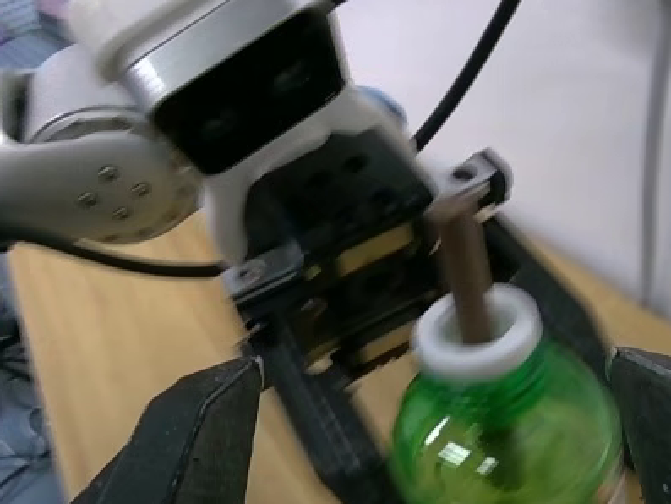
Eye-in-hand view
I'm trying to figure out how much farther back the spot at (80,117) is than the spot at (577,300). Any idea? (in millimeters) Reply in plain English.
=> by 64 mm
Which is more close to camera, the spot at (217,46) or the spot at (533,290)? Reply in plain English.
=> It's the spot at (217,46).
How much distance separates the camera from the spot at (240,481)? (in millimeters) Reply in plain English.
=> 89 mm.
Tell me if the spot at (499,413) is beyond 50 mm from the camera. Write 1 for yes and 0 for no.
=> 1
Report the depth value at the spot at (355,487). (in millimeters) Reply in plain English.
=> 121 mm, roughly.
